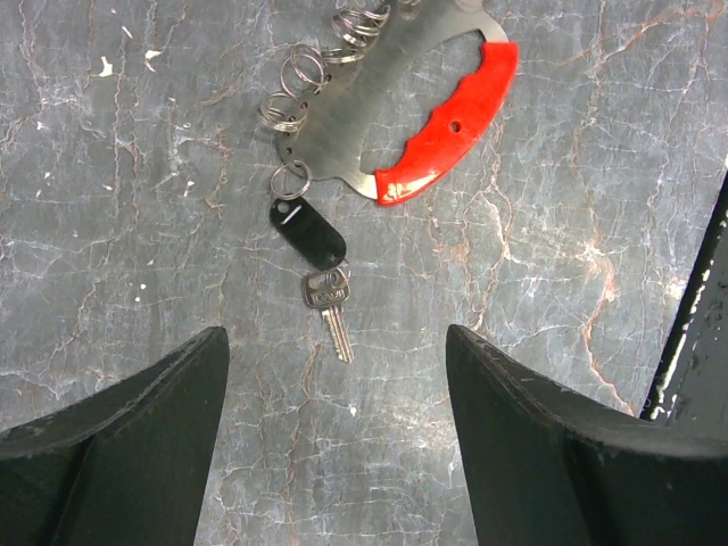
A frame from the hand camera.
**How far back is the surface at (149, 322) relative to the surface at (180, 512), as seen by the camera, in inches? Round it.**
6 in.

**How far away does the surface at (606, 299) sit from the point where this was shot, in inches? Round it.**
11 in.

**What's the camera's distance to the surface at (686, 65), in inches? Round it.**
12 in.

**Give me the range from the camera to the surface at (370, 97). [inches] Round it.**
11 in.

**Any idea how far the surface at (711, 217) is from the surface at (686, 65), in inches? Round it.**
4 in.

